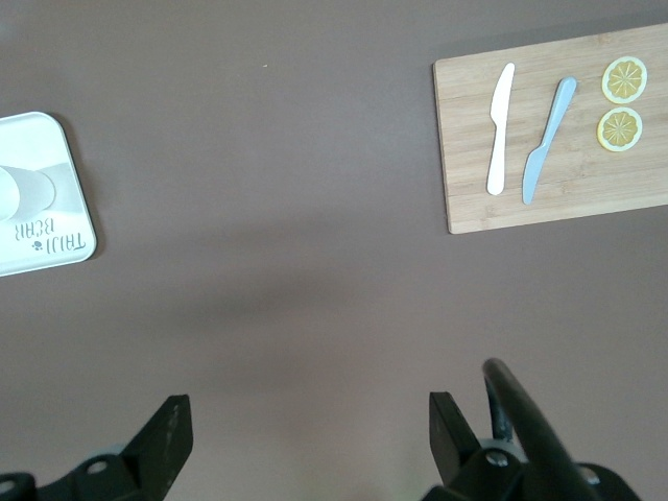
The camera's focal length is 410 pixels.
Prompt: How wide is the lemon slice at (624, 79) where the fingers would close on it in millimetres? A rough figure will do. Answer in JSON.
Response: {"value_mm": 57}

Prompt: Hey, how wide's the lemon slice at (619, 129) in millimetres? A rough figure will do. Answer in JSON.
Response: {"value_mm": 59}

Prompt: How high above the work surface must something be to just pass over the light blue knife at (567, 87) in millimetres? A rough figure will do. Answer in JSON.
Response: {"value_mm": 17}

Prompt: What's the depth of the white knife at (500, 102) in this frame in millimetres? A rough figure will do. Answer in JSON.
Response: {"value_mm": 543}

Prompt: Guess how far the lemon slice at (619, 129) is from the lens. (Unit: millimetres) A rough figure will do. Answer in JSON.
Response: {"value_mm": 549}

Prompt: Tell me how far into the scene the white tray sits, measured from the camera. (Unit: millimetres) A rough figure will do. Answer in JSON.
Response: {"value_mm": 606}

